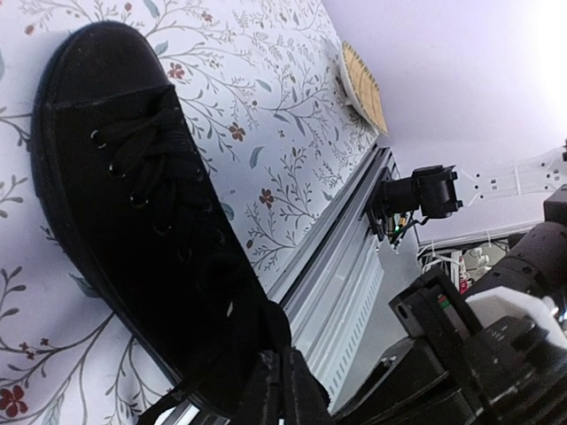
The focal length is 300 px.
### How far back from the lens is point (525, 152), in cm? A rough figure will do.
57

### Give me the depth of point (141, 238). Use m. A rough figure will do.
0.12

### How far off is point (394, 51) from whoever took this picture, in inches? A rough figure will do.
23

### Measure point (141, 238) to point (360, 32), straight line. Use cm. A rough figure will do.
67

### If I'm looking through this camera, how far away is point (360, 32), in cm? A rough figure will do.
59

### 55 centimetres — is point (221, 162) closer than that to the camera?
yes

